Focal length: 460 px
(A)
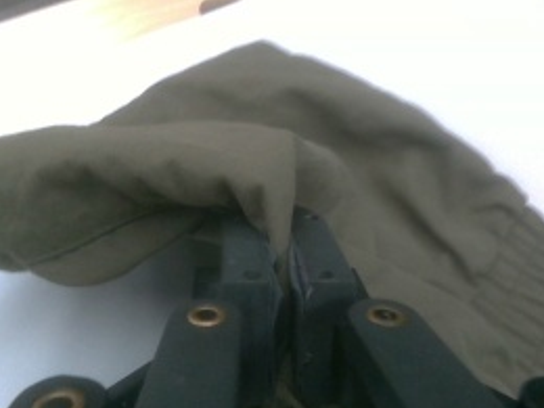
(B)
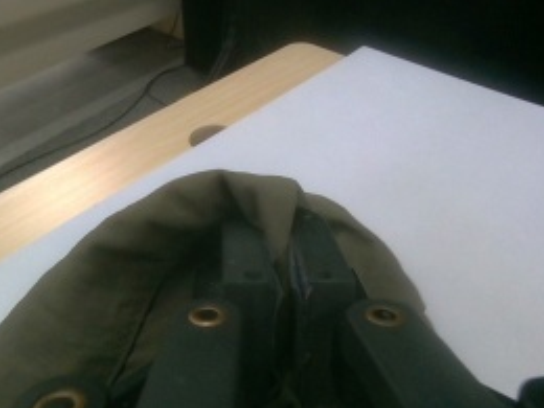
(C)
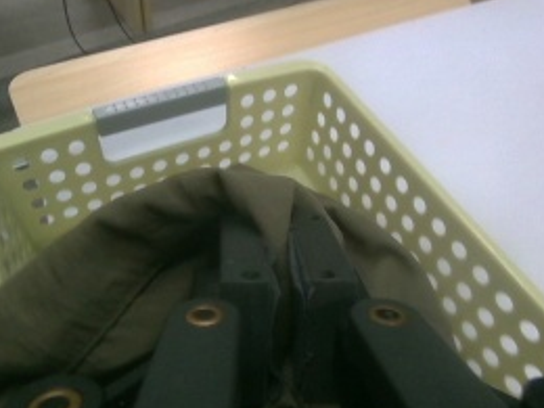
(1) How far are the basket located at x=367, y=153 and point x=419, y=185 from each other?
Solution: ~0.041 m
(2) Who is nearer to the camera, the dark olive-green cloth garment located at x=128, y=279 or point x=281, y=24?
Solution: the dark olive-green cloth garment located at x=128, y=279
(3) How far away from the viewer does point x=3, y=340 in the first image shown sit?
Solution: ~0.172 m
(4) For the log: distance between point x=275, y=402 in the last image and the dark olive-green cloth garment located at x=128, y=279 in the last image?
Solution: ~0.053 m
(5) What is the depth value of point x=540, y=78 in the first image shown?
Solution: ~0.356 m
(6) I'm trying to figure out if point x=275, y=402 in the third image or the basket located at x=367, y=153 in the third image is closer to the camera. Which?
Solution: point x=275, y=402 in the third image
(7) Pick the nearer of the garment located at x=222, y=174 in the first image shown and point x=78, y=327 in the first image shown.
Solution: the garment located at x=222, y=174 in the first image shown
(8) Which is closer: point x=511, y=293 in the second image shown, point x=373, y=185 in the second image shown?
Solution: point x=511, y=293 in the second image shown
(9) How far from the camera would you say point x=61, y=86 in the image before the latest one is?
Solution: ~1.783 m
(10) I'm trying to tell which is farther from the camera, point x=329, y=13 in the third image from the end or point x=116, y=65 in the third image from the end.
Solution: point x=329, y=13 in the third image from the end
